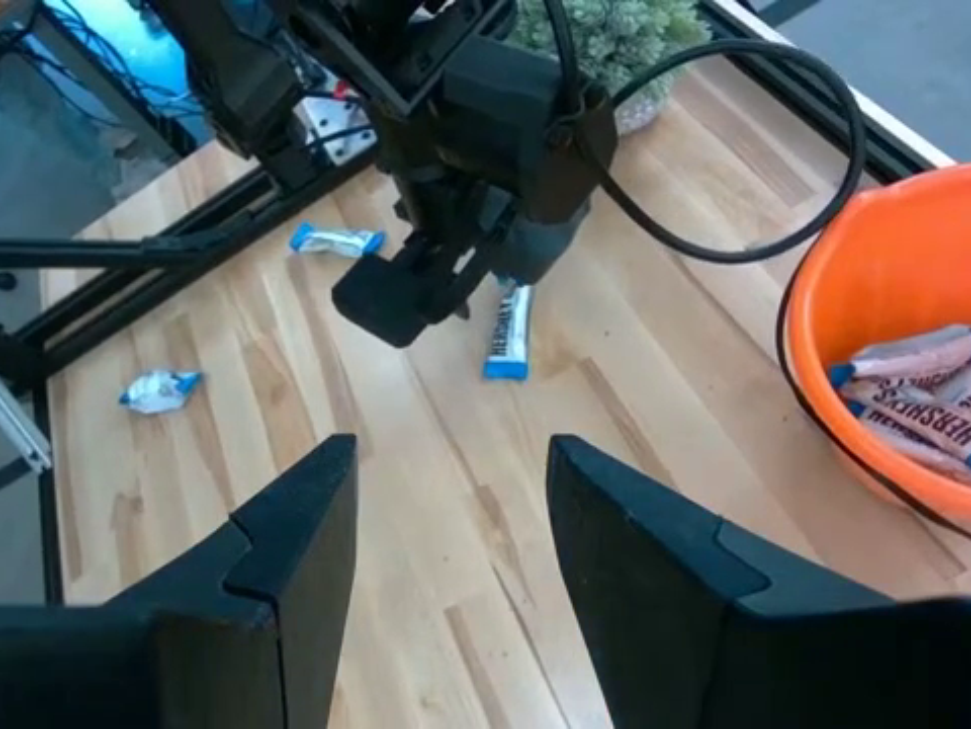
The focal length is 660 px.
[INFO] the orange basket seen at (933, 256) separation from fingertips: 35.9cm
